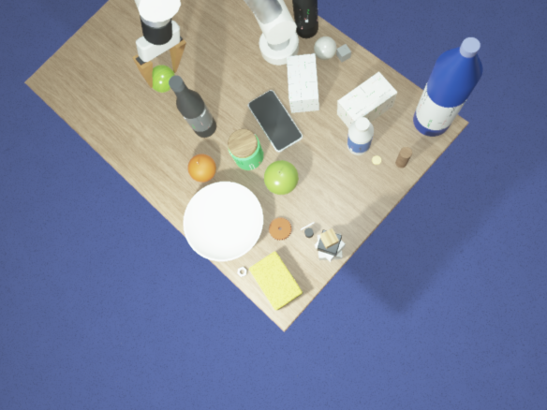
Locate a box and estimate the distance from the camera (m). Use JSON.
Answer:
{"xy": [367, 100], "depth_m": 1.035}

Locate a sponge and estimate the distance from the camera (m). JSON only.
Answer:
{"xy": [275, 281], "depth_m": 0.997}

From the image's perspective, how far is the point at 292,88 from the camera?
3.527 ft

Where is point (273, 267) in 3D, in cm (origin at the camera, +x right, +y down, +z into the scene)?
(-0.1, 14.0, 100.6)

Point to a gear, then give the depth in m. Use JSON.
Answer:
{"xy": [283, 231], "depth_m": 1.052}

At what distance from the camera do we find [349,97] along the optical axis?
3.418ft

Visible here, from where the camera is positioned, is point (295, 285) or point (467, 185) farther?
point (467, 185)

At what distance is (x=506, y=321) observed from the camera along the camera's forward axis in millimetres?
1660

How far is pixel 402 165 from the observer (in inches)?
41.05

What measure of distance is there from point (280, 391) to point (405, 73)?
1407 mm

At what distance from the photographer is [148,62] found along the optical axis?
3.215 feet

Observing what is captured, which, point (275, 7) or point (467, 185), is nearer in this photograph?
point (275, 7)

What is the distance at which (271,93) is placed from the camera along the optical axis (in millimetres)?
1142

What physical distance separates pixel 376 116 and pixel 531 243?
40.72 inches

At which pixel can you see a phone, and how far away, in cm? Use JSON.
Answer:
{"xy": [274, 121], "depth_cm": 112.3}

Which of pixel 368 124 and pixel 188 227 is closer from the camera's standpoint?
pixel 368 124

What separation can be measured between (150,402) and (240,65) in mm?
1327

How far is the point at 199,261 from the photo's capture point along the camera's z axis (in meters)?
1.85

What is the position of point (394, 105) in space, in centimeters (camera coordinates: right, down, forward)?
(29.8, -24.5, 110.3)

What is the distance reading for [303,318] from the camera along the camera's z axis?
1.75m

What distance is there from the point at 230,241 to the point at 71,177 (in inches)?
49.59
